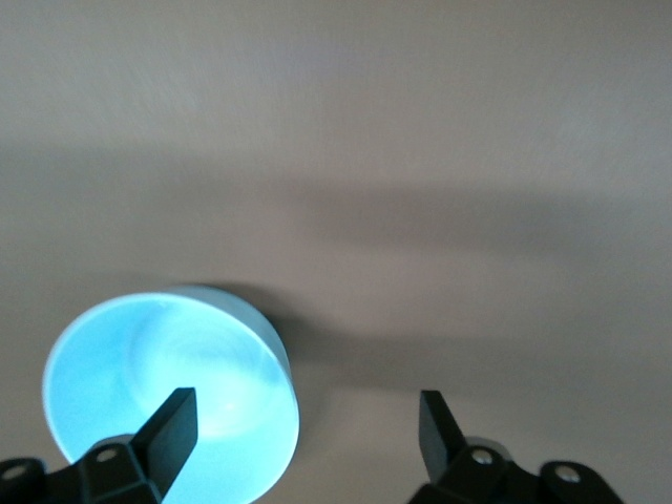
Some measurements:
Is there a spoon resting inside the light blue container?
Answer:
No, there is no spoon inside the light blue container.
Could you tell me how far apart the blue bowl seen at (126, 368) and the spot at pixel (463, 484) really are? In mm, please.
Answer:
198
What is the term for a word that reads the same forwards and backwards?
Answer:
Such a word is called a palindrome.
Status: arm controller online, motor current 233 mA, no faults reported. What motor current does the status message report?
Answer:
233 mA
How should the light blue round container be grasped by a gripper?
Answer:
It should be held gently by its rim or sides so that it is neither crushed nor tipped over.
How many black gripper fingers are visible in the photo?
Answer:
Two gripper fingers
